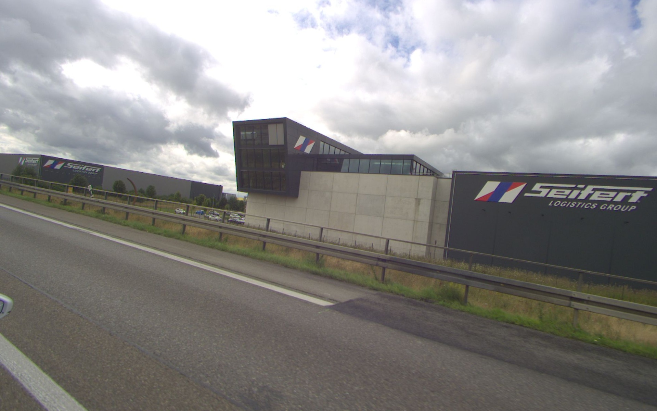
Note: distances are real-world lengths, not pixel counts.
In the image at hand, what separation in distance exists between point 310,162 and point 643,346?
69650mm

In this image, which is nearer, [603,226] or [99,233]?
[99,233]

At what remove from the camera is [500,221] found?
54721mm

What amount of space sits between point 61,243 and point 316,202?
67148mm

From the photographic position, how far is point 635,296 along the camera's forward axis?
30690mm

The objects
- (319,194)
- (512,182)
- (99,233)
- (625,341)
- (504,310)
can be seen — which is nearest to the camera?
(99,233)

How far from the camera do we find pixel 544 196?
51.5m

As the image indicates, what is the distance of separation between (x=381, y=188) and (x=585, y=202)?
32.3 metres

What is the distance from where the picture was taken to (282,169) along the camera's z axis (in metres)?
75.7

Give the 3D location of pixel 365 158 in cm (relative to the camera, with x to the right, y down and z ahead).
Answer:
(786, -1214, 7506)

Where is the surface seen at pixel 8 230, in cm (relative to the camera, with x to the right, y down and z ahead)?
(-803, 38, 844)

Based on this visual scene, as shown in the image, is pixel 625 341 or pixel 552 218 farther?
pixel 552 218

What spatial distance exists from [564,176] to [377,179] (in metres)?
30.4

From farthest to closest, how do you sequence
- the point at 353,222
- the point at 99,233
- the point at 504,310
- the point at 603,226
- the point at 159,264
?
the point at 353,222 > the point at 603,226 > the point at 504,310 > the point at 99,233 > the point at 159,264

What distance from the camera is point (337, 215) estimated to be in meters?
71.4

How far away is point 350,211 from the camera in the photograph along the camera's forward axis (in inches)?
2744

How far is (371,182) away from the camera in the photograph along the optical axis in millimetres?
67546

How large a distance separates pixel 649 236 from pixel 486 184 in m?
21.3

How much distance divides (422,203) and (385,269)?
55.5m

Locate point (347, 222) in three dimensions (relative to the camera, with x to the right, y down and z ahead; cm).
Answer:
(358, 145, 7002)

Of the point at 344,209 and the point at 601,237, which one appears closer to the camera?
the point at 601,237

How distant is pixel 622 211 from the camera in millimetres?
46571

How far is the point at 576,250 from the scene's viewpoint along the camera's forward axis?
1930 inches
